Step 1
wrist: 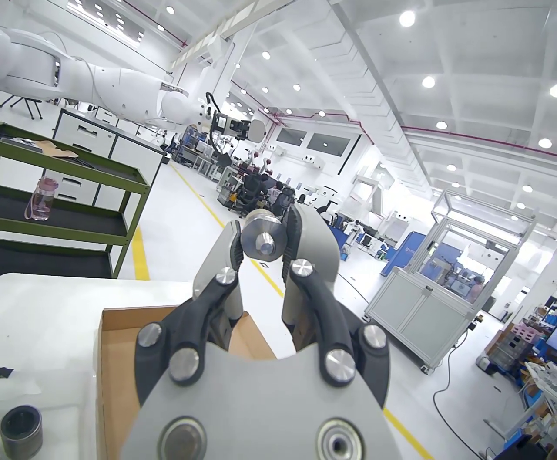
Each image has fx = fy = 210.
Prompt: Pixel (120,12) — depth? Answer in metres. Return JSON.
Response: {"estimate_m": 4.78}

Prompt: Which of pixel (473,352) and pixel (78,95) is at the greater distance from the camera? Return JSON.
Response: {"estimate": "pixel (473,352)"}

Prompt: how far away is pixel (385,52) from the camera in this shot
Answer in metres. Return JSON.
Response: {"estimate_m": 3.04}

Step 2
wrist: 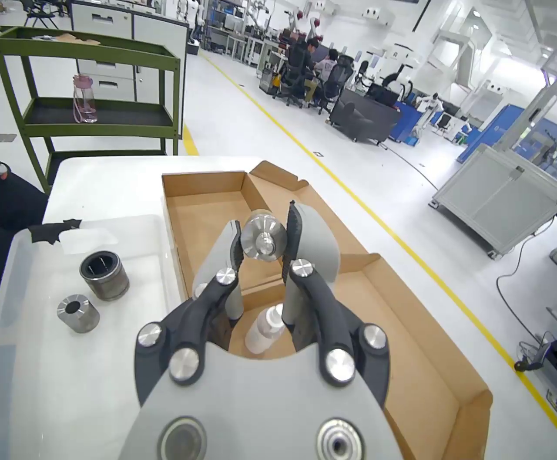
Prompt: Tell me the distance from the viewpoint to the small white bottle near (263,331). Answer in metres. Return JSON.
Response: {"estimate_m": 0.27}

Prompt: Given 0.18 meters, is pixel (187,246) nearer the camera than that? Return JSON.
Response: {"estimate": false}

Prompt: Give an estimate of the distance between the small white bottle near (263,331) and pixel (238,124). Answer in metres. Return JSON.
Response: {"estimate_m": 2.51}

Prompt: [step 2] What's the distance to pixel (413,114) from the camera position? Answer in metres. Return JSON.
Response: {"estimate_m": 3.35}

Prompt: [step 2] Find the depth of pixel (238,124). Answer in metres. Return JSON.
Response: {"estimate_m": 2.40}

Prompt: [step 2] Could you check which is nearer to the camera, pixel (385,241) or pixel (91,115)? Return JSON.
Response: {"estimate": "pixel (91,115)"}

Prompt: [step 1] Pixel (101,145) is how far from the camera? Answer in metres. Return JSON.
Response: {"estimate_m": 1.42}

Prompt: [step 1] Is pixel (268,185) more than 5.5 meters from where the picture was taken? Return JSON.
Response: {"estimate": false}

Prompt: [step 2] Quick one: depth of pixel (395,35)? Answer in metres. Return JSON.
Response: {"estimate_m": 4.18}

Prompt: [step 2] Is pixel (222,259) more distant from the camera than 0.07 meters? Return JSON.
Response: {"estimate": true}

